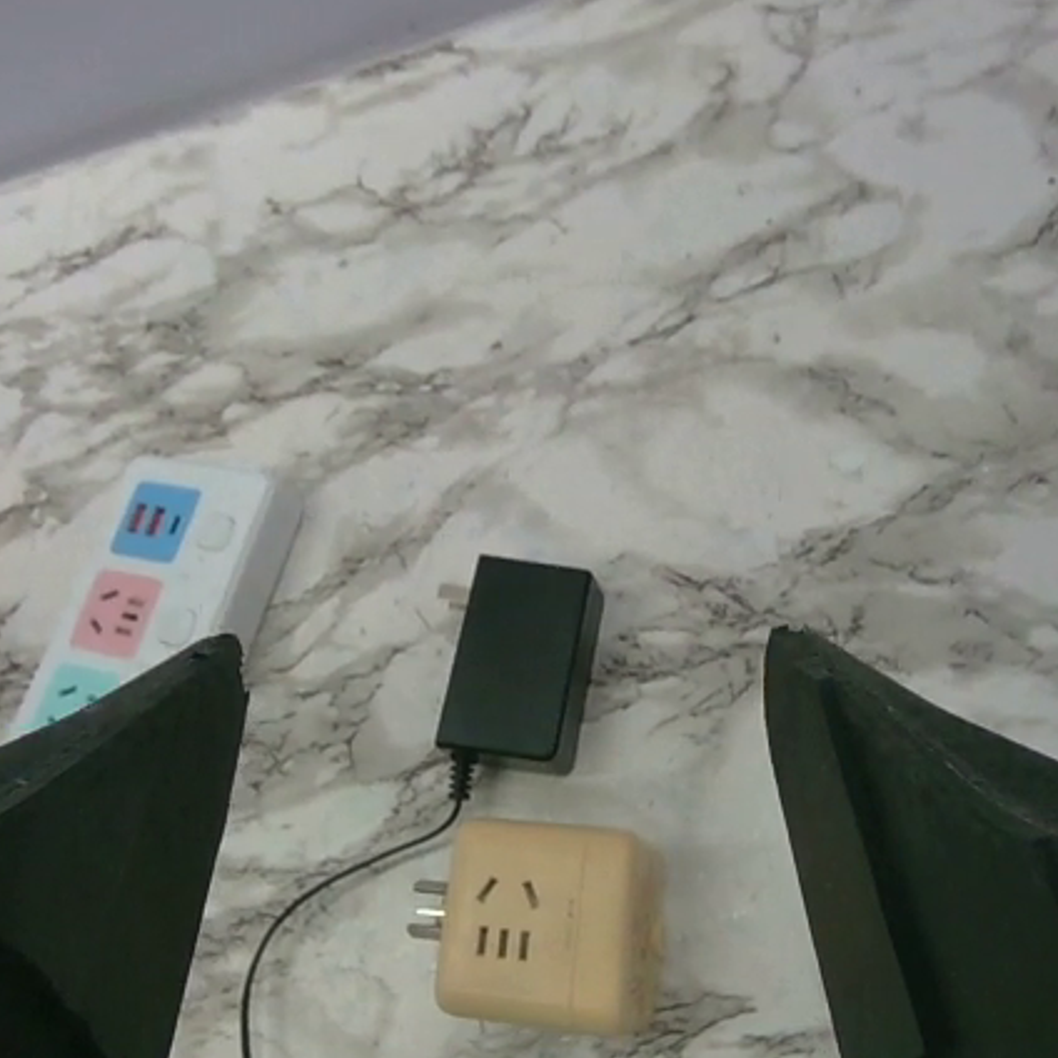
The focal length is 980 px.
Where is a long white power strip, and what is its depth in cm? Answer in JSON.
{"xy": [185, 567], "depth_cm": 40.1}
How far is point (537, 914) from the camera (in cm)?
28.4
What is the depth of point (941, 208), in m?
0.42
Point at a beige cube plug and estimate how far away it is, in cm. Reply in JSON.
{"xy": [552, 904], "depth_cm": 28.4}
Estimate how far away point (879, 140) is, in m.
0.44
